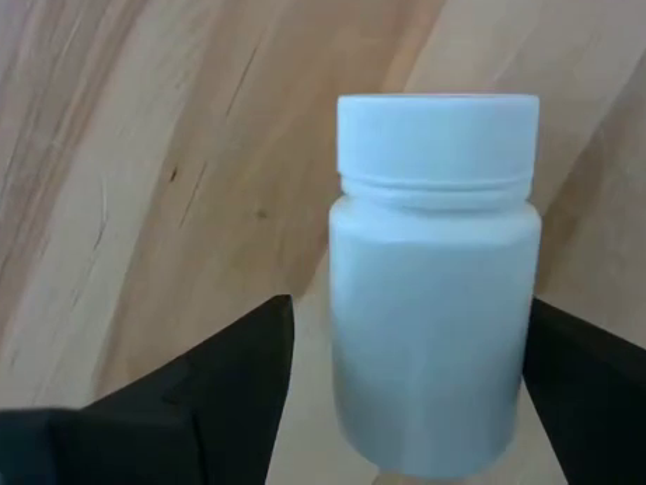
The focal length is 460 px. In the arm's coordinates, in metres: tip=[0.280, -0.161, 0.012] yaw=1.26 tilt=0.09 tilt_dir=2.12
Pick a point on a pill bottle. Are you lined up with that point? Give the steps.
Pill bottle: pixel (433, 274)
Going straight down, the gripper lands at: (405, 316)
Offset right in the picture ≈ 0.001 m
Offset up in the picture ≈ 0.020 m
Picture right, in the arm's axes = (cos(yaw), sin(yaw)) = (cos(1.26), sin(1.26)) = (0.306, 0.952)
Picture up, in the arm's axes = (-sin(yaw), cos(yaw)) = (-0.952, 0.306)
Move = offset right × picture right + offset up × picture up = 0.001 × (0.306, 0.952) + 0.020 × (-0.952, 0.306) = (-0.019, 0.007) m
New position = tip + move = (0.280, -0.161) + (-0.019, 0.007) = (0.261, -0.154) m
Distance to move = √((-0.019)² + 0.007²) = 0.02025 m
Lined up (within 0.02 m)? 0.02025 ≥ 0.02, so no
